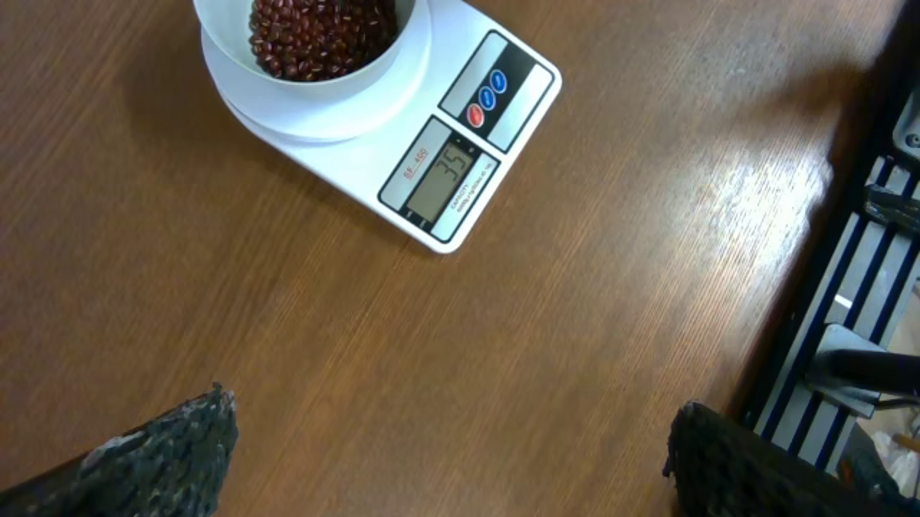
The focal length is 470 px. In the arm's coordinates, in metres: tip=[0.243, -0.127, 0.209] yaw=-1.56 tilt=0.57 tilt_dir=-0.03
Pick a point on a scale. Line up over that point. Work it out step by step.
Scale: at (413, 144)
Spot straight below the gripper: (449, 347)
Gap right in the picture ≈ -0.027 m
Gap up in the picture ≈ 0.132 m
Picture right, in the arm's axes = (cos(yaw), sin(yaw)) = (cos(-1.56), sin(-1.56)) = (0.011, -1.000)
Picture up, in the arm's axes = (-sin(yaw), cos(yaw)) = (1.000, 0.011)
Move = gap right · picture right + gap up · picture up = -0.027 · (0.011, -1.000) + 0.132 · (1.000, 0.011) = (0.132, 0.028) m
Target = tip + move = (0.243, -0.127) + (0.132, 0.028) = (0.375, -0.099) m
Distance to move = √(0.132² + 0.028²) = 0.135 m
Lined up already (within 0.02 m)? 0.135 ≥ 0.02, so no
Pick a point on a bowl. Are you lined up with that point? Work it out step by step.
Bowl: at (232, 35)
Spot straight below the gripper: (449, 347)
Gap right in the picture ≈ -0.127 m
Gap up in the picture ≈ 0.178 m
Picture right, in the arm's axes = (cos(yaw), sin(yaw)) = (cos(-1.56), sin(-1.56)) = (0.011, -1.000)
Picture up, in the arm's axes = (-sin(yaw), cos(yaw)) = (1.000, 0.011)
Move = gap right · picture right + gap up · picture up = -0.127 · (0.011, -1.000) + 0.178 · (1.000, 0.011) = (0.177, 0.129) m
Target = tip + move = (0.243, -0.127) + (0.177, 0.129) = (0.420, 0.002) m
Distance to move = √(0.177² + 0.129²) = 0.219 m
Lined up (within 0.02 m)? 0.219 ≥ 0.02, so no
